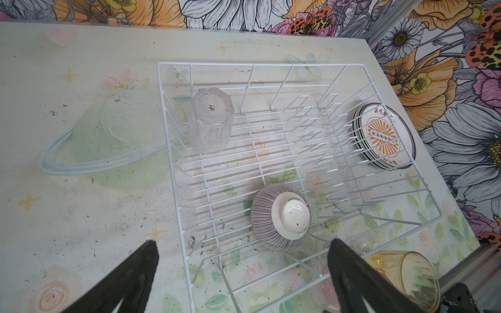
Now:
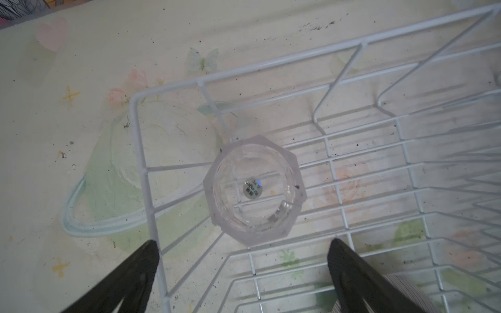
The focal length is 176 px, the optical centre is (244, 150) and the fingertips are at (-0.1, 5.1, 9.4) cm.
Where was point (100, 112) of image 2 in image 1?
[95, 89]
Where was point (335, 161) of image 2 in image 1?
[252, 133]
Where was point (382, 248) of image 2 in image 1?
[278, 182]
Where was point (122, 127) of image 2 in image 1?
[113, 101]
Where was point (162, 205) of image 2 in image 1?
[142, 150]
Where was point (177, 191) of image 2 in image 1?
[152, 144]
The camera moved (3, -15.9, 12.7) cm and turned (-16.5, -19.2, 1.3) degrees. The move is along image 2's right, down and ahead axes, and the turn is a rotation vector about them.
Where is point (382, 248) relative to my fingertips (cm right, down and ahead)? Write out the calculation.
Match in image 1: (278, 182)
Lens distortion: small
With the camera's turn undone = (278, 182) rotated by (16.5, 19.2, -1.3) degrees = (346, 130)
Parallax in y = 130 - 248 = -118 px
Pixels from centre = 130 - 150 = -20 px
Depth = (focal length * move down - pixels from centre * move ahead) / parallax = (176 * (-15.9) - (-20) * 12.7) / (-118) = (-2798.4 - (-254)) / (-118) = -2544.4 / (-118) = 21.6 cm
Right of the camera ≈ 17.1 cm
Down from the camera ≈ 11.3 cm
From the fingertips = (right, down, depth) - fingertips = (17.1, 11.3, 21.6) - (-0.1, 5.1, 9.4) = (17.2, 6.2, 12.2) cm
Is that point where the fingertips would close? no
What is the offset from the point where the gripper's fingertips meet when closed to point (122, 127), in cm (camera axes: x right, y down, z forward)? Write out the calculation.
Match in image 1: (113, 101)
Lens distortion: small
With the camera's turn undone = (113, 101) rotated by (16.5, 19.2, -1.3) degrees = (178, 57)
Parallax in y = 57 - 127 = -70 px
Pixels from centre = 57 - 150 = -93 px
Depth = (focal length * move down - pixels from centre * move ahead) / parallax = (176 * (-15.9) - (-93) * 12.7) / (-70) = (-2798.4 - (-1181.1)) / (-70) = -1617.3 / (-70) = 23.1 cm
Right of the camera ≈ -16.0 cm
Down from the camera ≈ -2.8 cm
From the fingertips = (right, down, depth) - fingertips = (-16.0, -2.8, 23.1) - (-0.1, 5.1, 9.4) = (-15.9, -7.9, 13.7) cm
Is that point where the fingertips would close? no
